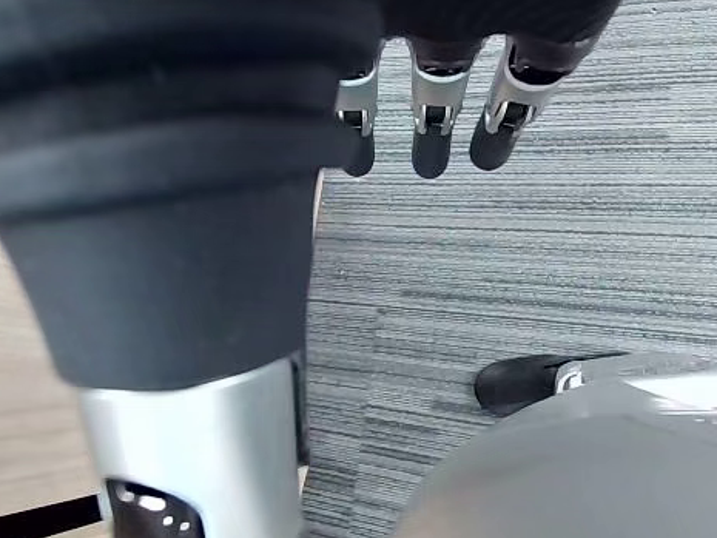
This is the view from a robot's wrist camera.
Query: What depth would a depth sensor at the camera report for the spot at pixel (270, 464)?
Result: 0.062 m.
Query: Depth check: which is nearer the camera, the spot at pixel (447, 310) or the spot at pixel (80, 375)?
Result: The spot at pixel (80, 375).
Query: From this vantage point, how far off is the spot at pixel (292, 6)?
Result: 0.049 m.
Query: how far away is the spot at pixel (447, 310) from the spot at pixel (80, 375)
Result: 0.585 m.
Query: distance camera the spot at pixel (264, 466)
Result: 0.061 m.
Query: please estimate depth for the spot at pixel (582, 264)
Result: 0.577 m.
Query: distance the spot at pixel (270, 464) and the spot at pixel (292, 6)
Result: 0.056 m.
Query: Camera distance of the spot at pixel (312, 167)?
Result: 0.058 m.
